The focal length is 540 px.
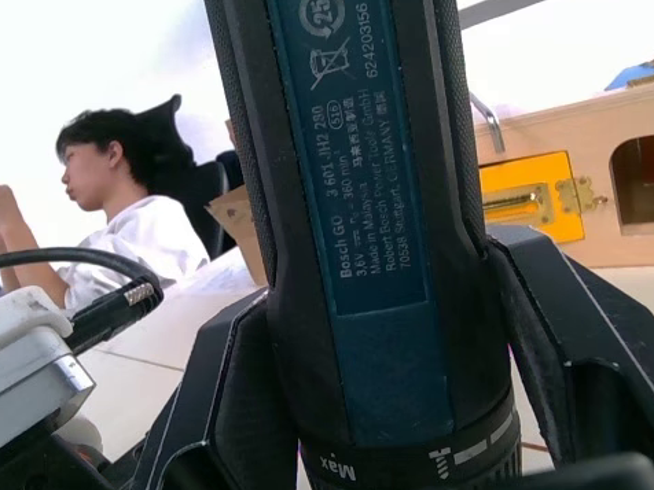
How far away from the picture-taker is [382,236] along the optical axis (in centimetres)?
7.2

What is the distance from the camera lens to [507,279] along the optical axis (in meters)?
0.07

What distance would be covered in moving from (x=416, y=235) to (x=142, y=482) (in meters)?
0.04

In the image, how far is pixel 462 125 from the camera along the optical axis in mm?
72

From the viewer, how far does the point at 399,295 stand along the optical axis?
7.3 cm

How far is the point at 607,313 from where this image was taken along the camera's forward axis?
0.06m

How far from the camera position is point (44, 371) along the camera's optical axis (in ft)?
0.35

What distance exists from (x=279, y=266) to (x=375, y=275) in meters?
0.01

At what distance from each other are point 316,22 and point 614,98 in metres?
0.38

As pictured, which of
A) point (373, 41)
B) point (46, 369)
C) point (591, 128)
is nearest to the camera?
point (373, 41)

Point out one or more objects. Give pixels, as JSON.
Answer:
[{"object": "seated person", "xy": [120, 198]}]

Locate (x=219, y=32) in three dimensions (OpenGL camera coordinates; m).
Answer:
(-0.014, 0.028, -0.071)

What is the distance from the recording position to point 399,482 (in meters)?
0.08

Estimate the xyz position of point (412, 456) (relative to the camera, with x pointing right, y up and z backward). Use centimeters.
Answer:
(1.3, -3.1, -7.9)

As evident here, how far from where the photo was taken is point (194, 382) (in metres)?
0.07

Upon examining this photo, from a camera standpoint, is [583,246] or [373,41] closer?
[373,41]

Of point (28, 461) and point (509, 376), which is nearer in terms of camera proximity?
point (509, 376)
